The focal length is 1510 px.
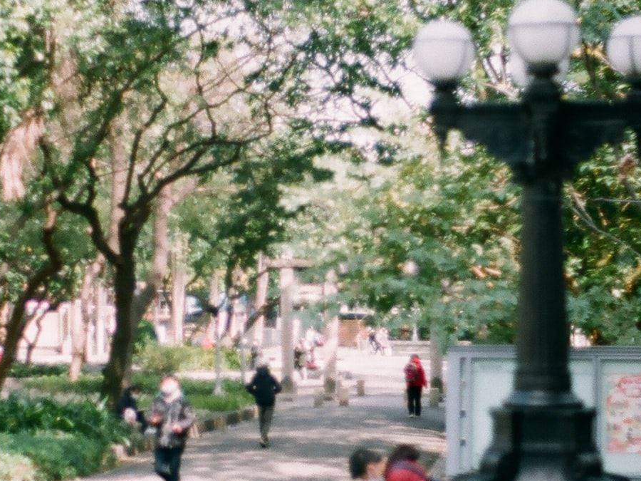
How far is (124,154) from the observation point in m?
32.8

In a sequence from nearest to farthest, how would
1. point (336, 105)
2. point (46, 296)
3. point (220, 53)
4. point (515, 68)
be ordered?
point (515, 68) → point (336, 105) → point (220, 53) → point (46, 296)

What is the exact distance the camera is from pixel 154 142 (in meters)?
33.7

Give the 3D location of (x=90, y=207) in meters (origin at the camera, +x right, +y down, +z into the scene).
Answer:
(-4.43, -0.64, 29.00)

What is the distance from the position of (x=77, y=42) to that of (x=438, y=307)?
6718 millimetres

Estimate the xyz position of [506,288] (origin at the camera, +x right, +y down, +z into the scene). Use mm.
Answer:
(2374, 615, 19604)

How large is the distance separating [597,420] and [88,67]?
40.5 feet

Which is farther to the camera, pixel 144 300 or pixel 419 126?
pixel 144 300

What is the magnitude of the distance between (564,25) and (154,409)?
40.8 feet

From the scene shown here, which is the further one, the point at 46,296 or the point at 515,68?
the point at 46,296

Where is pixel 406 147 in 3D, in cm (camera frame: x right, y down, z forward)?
(137, -150, 2455)

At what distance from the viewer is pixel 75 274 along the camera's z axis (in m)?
49.9

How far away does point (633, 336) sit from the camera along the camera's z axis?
19001 millimetres

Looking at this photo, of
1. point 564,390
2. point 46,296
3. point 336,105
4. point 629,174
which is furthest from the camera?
point 46,296

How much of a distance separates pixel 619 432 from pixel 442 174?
194 inches

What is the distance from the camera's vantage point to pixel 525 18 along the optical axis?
7605 millimetres

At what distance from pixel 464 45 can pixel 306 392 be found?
151ft

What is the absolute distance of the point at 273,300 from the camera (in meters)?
49.5

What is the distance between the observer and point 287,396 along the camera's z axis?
48.5 m

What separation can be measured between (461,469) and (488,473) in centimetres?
1028

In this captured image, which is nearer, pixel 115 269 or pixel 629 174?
pixel 629 174

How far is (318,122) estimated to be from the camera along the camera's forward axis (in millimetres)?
26140

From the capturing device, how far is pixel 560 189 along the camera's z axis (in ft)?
24.7
